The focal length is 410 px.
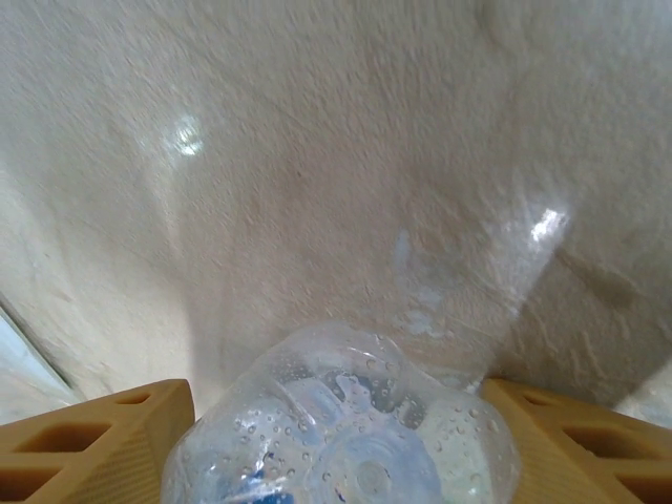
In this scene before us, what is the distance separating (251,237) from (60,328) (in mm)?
114

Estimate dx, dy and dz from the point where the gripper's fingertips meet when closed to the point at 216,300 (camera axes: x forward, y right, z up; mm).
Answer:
(9, -30, 21)

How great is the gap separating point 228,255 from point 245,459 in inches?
1.56

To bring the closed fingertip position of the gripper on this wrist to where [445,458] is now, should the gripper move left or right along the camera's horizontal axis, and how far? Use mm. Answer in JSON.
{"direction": "right", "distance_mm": 19}

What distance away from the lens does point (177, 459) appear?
7.6 cm

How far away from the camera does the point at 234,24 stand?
0.053m

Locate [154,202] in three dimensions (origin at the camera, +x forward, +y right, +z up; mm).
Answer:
(83, -36, 10)

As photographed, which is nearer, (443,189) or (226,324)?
(443,189)

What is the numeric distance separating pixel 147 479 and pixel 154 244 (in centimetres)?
4.8

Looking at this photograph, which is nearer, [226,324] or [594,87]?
[594,87]

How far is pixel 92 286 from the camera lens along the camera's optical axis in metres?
0.119

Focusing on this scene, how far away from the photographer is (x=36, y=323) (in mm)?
156

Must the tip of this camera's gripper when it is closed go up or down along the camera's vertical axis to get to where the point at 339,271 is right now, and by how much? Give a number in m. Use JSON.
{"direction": "up", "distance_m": 0.030}

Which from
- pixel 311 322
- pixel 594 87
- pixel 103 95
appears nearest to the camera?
pixel 594 87

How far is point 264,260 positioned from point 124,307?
0.061 m

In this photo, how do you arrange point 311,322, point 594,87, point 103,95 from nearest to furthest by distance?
point 594,87
point 103,95
point 311,322

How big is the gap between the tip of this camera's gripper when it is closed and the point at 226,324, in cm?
3.6

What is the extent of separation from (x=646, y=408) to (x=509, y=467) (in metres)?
0.030

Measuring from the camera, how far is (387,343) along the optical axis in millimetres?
91

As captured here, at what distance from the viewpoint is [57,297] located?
13.2cm

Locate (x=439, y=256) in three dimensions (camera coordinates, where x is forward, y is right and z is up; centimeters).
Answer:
(7.0, 1.8, -0.1)

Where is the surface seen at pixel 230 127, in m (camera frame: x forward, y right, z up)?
(0.065, -0.016, 0.019)

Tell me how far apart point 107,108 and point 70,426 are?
55 mm

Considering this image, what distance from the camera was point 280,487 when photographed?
0.224ft

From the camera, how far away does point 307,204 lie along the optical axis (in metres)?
0.071

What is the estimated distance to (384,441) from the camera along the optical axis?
7.3cm

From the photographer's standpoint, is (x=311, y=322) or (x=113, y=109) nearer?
(x=113, y=109)
